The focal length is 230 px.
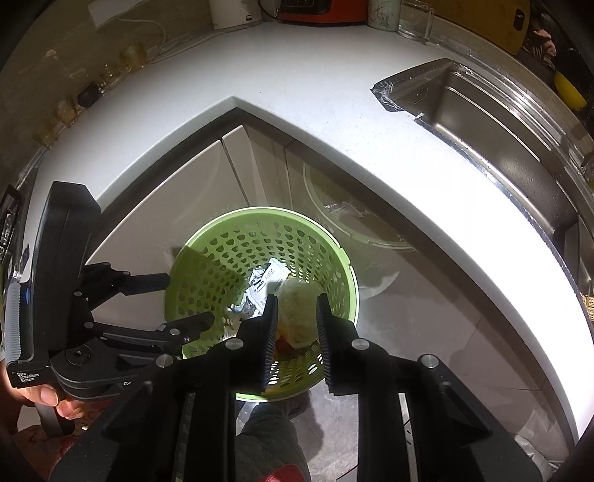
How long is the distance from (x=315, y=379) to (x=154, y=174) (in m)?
0.305

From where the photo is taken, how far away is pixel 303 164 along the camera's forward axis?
0.241 meters

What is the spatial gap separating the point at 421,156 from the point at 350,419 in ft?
3.268

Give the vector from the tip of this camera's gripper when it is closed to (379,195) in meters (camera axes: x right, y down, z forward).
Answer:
(0.063, -0.074, 0.035)

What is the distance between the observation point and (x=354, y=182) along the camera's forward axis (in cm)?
18.8

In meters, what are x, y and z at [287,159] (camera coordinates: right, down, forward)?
(-0.010, -0.102, 0.261)

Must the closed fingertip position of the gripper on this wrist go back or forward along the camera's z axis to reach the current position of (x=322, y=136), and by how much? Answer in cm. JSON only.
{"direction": "forward", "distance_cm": 4.4}

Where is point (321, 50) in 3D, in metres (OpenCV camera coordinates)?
(0.042, -0.313, 0.270)

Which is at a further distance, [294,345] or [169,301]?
[294,345]

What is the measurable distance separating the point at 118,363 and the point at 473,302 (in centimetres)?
26.7

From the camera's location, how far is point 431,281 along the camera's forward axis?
196mm

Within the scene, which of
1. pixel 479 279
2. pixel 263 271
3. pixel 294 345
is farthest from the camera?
pixel 263 271

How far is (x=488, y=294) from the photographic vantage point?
125 mm

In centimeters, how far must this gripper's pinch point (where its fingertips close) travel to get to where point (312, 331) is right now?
31.5

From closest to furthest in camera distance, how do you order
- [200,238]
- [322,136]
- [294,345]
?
1. [322,136]
2. [200,238]
3. [294,345]

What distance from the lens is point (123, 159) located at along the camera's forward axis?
192 mm

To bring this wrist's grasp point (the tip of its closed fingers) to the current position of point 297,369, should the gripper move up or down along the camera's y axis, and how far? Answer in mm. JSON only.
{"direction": "down", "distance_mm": 162}

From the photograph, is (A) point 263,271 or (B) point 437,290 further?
(A) point 263,271

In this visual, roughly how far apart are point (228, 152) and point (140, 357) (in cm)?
27.2

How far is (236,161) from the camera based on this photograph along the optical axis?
1.031ft

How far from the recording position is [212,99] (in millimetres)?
218

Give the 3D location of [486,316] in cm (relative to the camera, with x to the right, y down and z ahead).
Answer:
(17.2, 6.4, 14.5)

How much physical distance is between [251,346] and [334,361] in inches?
1.23

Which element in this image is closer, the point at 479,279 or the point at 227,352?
the point at 227,352

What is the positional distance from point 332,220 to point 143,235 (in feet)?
0.841

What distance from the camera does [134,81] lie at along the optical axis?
1.104 ft

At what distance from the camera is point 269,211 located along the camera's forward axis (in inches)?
12.90
